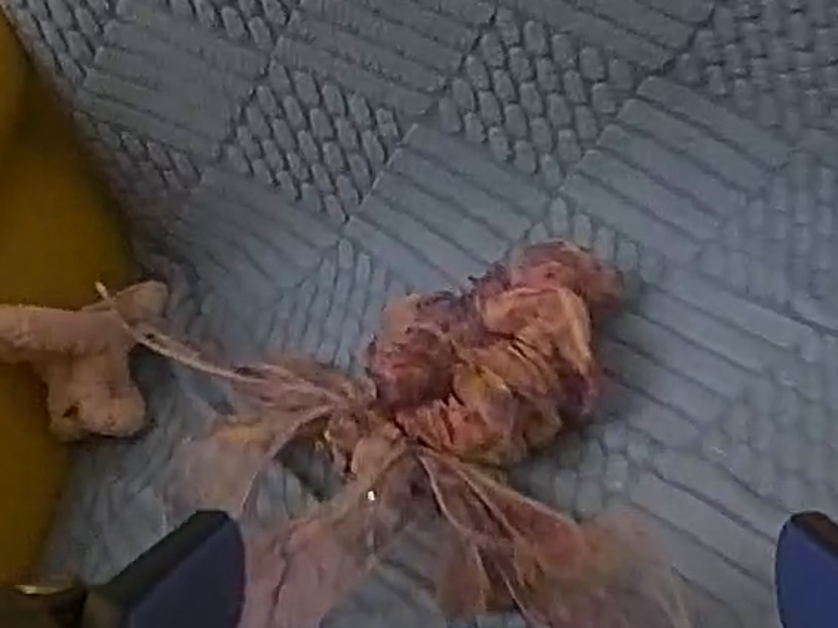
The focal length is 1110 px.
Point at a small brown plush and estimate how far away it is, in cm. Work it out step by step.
Position in the image: (76, 351)
Endpoints: (69, 310), (90, 435)
Span in the image = sqrt((90 - 69)**2 + (435 - 310)**2) = 127 px
Actual span ~ 4.9 cm
Distance = focal length * actual span / span in the image = 1110 * 4.9 / 127 = 42.8 cm
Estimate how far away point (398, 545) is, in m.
0.35
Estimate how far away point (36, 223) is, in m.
0.41
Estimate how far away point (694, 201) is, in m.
0.40
